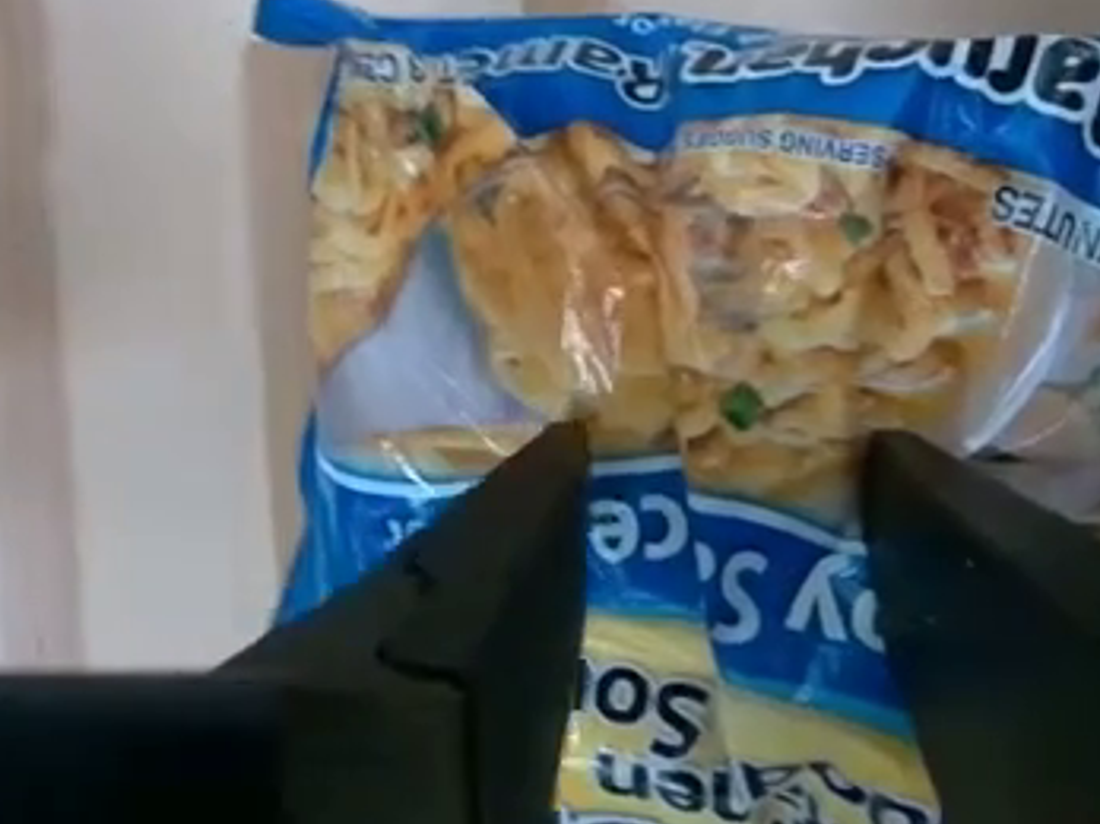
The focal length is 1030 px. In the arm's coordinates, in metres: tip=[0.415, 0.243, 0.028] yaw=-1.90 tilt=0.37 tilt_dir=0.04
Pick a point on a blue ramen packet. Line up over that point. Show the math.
Blue ramen packet: at (1085, 255)
Going straight down, the gripper lands at: (738, 471)
Offset right in the image ≈ 0.032 m
Offset up in the image ≈ 0.023 m
Image right, in the arm's axes = (cos(yaw), sin(yaw)) = (cos(-1.90), sin(-1.90)) = (-0.323, -0.946)
Image up, in the arm's axes = (-sin(yaw), cos(yaw)) = (0.946, -0.323)
Move = offset right × image right + offset up × image up = 0.032 × (-0.323, -0.946) + 0.023 × (0.946, -0.323) = (0.011, -0.038) m
New position = tip + move = (0.415, 0.243) + (0.011, -0.038) = (0.426, 0.205) m
Distance to move = √(0.011² + (-0.038)²) = 0.040 m
Lined up before the move (within 0.02 m)? 0.040 ≥ 0.02, so no
